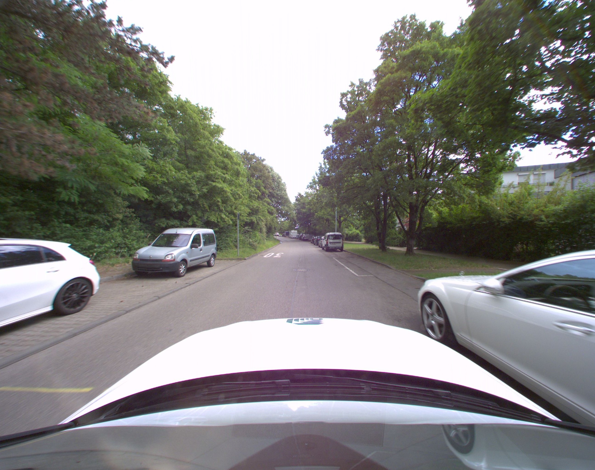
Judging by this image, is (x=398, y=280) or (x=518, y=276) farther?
(x=398, y=280)

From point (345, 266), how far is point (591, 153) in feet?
26.3

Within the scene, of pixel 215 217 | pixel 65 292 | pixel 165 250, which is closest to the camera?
pixel 65 292

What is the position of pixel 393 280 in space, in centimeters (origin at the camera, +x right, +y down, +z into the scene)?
(303, 152, 736)

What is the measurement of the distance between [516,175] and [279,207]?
4158 cm

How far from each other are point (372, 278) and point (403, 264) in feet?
11.1

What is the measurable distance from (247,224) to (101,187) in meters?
12.8

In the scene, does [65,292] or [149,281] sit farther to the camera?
[149,281]

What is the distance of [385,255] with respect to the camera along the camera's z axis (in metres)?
14.2

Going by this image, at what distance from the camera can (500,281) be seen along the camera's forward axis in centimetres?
232

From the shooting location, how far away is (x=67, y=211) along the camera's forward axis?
27.5ft

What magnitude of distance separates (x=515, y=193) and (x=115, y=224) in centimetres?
1964

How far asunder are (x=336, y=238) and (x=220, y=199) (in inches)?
429

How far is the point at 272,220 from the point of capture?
38911 mm

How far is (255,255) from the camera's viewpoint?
1679cm

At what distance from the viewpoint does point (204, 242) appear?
32.5ft

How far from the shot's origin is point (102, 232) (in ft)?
30.7

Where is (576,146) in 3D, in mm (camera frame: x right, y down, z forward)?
(6015, -1892, 4881)

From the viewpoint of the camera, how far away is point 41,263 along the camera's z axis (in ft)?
12.3

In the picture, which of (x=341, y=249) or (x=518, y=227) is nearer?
(x=518, y=227)

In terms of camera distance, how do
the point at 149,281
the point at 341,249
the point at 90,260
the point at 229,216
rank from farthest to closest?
the point at 341,249 → the point at 229,216 → the point at 149,281 → the point at 90,260

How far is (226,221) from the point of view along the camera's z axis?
1581 centimetres

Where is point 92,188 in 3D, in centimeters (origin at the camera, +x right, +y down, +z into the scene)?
(-767, -165, 818)
